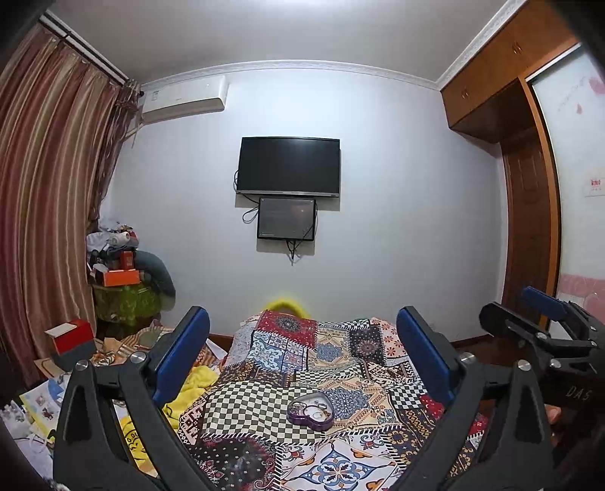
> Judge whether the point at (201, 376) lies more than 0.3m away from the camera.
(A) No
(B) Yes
B
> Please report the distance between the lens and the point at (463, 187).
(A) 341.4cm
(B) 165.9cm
B
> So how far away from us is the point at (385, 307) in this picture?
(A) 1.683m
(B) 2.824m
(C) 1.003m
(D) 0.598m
A
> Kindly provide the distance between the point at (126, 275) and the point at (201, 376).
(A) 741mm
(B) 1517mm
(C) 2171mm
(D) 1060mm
D
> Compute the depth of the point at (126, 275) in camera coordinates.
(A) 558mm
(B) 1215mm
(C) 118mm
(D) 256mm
B
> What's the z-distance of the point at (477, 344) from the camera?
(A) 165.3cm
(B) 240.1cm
A
